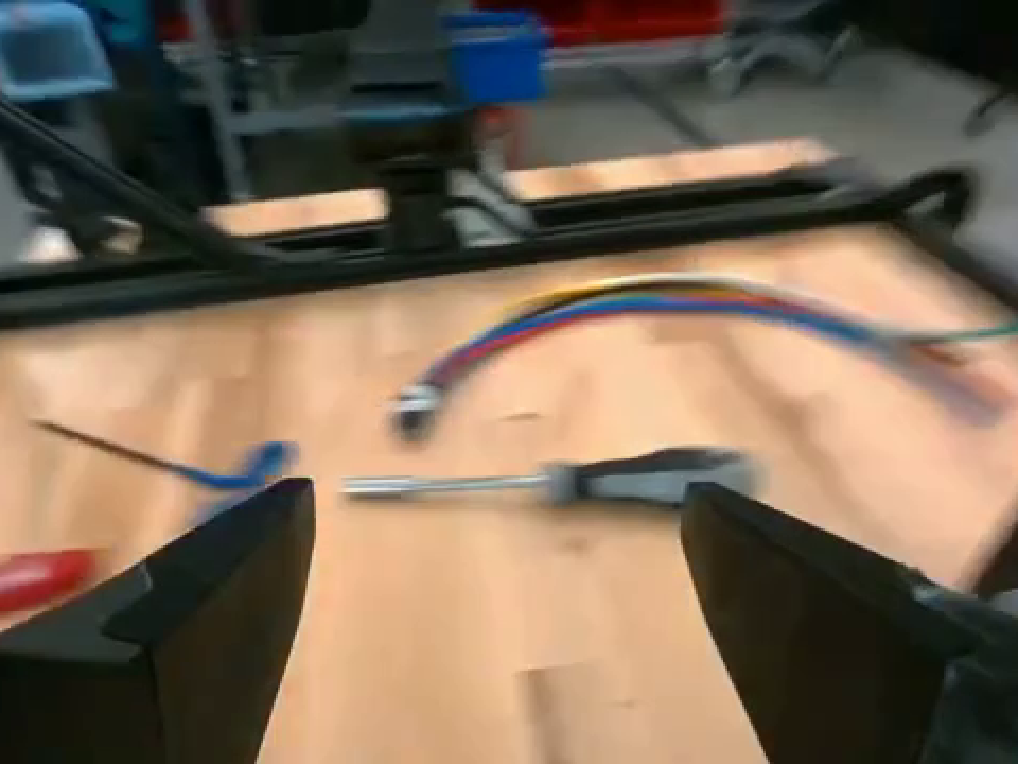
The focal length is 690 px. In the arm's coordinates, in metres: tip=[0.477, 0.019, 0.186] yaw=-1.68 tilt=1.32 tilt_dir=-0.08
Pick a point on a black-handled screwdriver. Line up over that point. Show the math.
Black-handled screwdriver: at (647, 478)
Going straight down, the gripper lands: below the image
Error right in the image: about 0.071 m
Error up in the image: about 0.164 m
Image right, in the arm's axes = (cos(yaw), sin(yaw)) = (cos(-1.68), sin(-1.68)) = (-0.109, -0.994)
Image up, in the arm's axes = (-sin(yaw), cos(yaw)) = (0.994, -0.109)
Move = error right * image right + error up * image up = 0.071 * (-0.109, -0.994) + 0.164 * (0.994, -0.109) = (0.155, -0.088) m
Goal = tip + move = (0.477, 0.019) + (0.155, -0.088) = (0.632, -0.069) m
Distance to move = sqrt(0.155^2 + (-0.088)^2) = 0.178 m
Lined up to begin with (within 0.02 m)? 0.178 >= 0.02, so no
